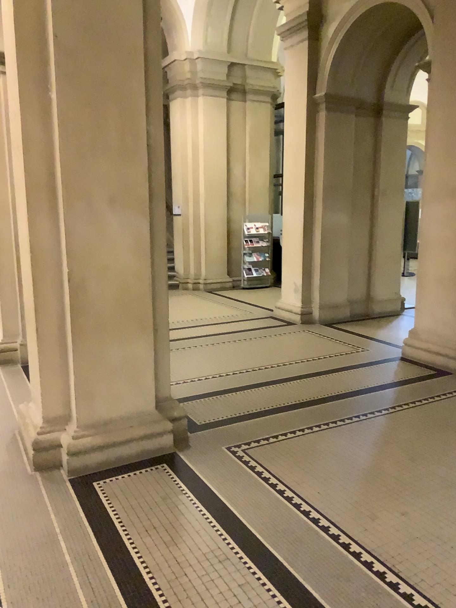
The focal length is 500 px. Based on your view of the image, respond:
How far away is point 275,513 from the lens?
2.75 metres

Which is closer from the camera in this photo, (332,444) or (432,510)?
(432,510)

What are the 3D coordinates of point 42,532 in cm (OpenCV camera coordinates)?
(-95, 121, 260)

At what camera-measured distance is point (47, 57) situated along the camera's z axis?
2992 mm

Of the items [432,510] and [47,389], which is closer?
[432,510]

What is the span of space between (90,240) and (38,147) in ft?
2.17

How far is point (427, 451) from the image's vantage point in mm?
3420

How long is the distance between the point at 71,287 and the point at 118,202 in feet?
2.02

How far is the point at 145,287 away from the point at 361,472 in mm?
1823

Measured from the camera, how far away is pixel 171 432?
3.55 meters

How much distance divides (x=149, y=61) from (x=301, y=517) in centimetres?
284

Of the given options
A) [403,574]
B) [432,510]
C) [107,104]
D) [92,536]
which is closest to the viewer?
[403,574]

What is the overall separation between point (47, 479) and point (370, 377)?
308cm

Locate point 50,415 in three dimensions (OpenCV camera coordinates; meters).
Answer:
(-1.18, 0.79, 3.36)

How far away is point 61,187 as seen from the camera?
123 inches

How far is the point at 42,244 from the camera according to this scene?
326cm

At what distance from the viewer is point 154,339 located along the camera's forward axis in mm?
3508

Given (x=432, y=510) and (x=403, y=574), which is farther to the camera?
(x=432, y=510)

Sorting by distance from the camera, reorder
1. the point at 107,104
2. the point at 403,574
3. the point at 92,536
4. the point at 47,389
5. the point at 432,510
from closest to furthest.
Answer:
the point at 403,574
the point at 92,536
the point at 432,510
the point at 107,104
the point at 47,389

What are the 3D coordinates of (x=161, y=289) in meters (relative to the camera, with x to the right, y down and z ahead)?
(-0.46, -0.05, 3.53)

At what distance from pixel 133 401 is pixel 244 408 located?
1114mm

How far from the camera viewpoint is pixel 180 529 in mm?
2609

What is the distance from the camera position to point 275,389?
4.64 m
